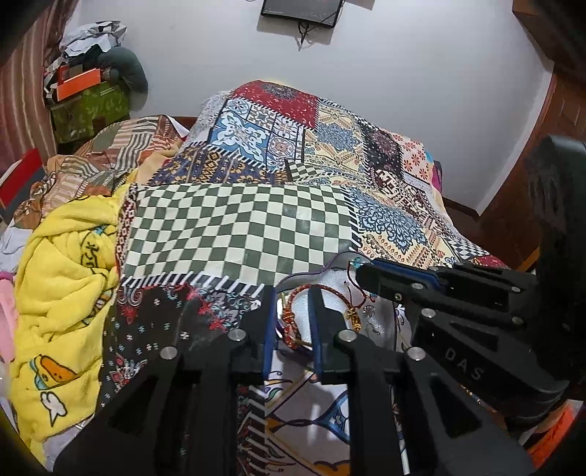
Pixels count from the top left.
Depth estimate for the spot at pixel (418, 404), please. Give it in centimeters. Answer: approx. 4.5 centimeters
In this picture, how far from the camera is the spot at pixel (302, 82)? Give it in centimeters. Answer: approx. 109.9 centimeters
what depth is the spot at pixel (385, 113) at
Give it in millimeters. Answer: approx. 1208 millimeters
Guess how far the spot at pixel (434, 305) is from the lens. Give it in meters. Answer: approx. 0.090 meters
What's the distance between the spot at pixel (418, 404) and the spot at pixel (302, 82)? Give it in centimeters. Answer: approx. 141.8 centimeters
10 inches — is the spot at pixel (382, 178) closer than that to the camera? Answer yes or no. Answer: no
